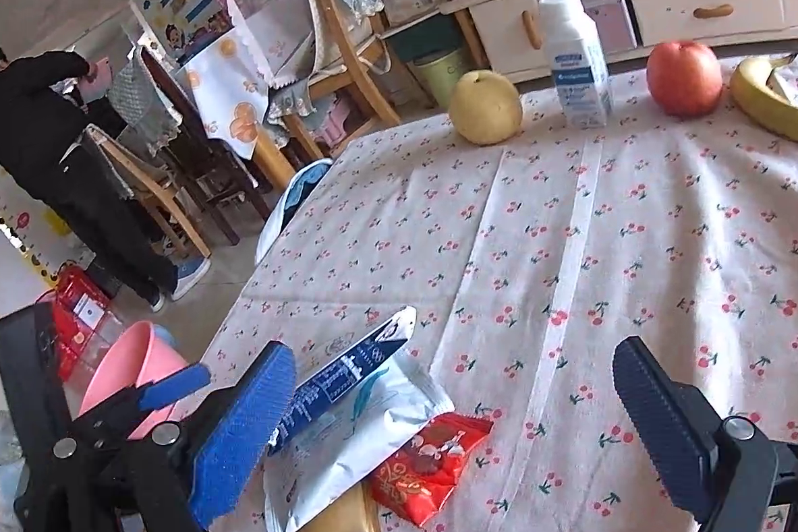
Depth comparison of the red wrapper and the pear: the farther is the pear.
A grasp on the pear requires a jaw opening of about 0.078 m.
In this image, the depth of the white bottle is roughly 0.352 m.
Of the apple and the banana, the lower depth value goes to the banana.
The segment joining the apple at x=685, y=77 and the red wrapper at x=428, y=466 has a length of 0.364 m.
The yellow slab sits 0.195 m from the camera.
